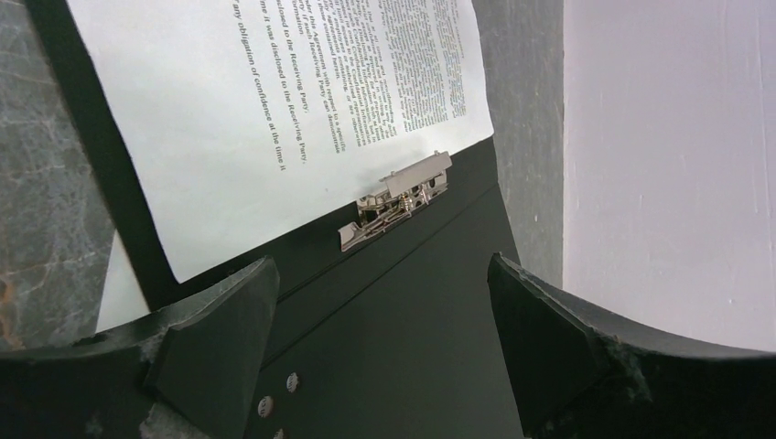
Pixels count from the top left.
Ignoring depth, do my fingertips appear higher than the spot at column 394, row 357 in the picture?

Yes.

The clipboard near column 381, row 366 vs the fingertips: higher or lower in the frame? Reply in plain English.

The clipboard near column 381, row 366 is lower in the frame.

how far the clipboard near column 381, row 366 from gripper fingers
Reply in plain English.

The gap is 0.085 meters.

